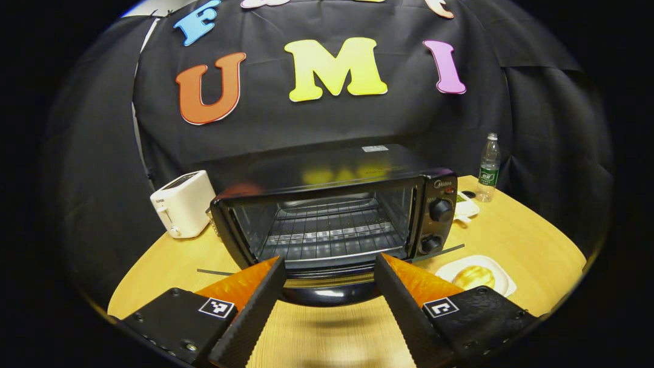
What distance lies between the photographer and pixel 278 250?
0.315 metres

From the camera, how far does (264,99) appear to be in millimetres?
554

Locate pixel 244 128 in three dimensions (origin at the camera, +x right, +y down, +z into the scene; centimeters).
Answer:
(-27.4, -20.8, 57.4)

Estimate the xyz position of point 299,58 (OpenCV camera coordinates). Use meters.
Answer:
(-0.097, -0.480, 0.520)

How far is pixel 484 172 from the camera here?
1.251ft

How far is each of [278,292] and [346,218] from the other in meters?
0.278

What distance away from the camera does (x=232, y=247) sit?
0.774 ft

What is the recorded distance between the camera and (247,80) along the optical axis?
52.9 centimetres

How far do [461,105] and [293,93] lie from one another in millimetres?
631

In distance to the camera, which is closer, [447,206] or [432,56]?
[447,206]

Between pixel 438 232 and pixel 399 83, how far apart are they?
579 mm

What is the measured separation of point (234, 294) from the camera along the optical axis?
8.5 cm

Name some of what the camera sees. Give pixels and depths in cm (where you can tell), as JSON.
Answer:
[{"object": "golden bun", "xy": [473, 276], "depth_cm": 18.7}, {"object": "water bottle", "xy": [488, 167]}, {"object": "white toaster", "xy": [183, 203], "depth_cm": 38.1}, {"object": "white compartment dish", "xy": [464, 207], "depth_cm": 38.2}, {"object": "wooden table", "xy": [323, 347]}, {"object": "black electric oven", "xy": [335, 214], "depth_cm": 40.7}]

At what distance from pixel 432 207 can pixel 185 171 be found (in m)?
0.784

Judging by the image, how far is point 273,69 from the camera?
1.729ft

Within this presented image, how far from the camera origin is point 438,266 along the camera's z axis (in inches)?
10.38

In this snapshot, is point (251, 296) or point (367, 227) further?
point (367, 227)

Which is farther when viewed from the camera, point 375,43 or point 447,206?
point 375,43
